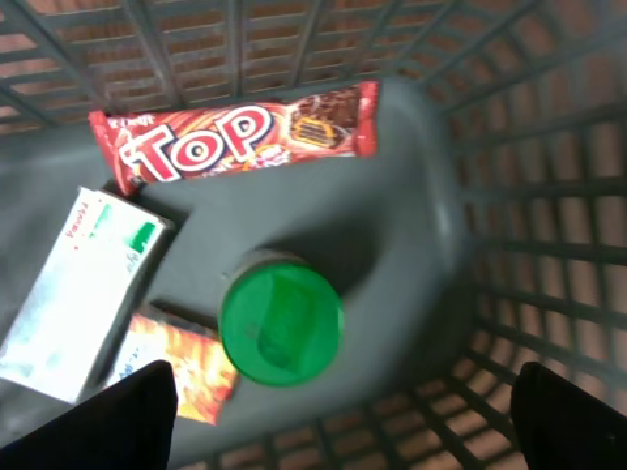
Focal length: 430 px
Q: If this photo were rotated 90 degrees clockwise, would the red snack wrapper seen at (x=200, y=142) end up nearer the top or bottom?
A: Top.
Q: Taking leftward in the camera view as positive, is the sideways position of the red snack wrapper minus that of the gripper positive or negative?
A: Positive.
